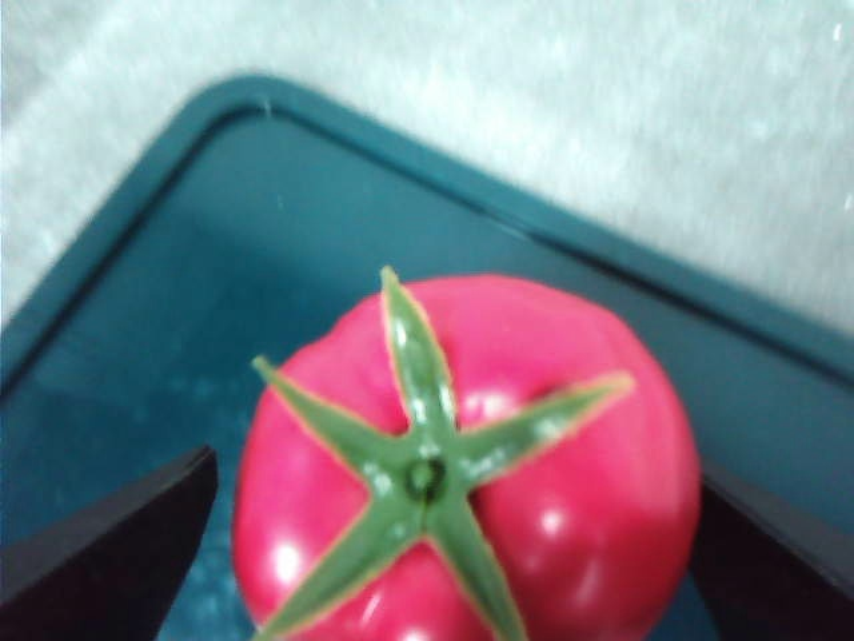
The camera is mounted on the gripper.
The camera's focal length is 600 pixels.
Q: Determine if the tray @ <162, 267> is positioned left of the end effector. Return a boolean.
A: True
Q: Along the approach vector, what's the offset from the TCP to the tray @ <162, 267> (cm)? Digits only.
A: 6.0
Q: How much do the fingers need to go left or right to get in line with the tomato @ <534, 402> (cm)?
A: right by 1.2
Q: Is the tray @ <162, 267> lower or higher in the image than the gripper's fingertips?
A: Higher
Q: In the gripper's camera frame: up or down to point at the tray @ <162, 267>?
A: up
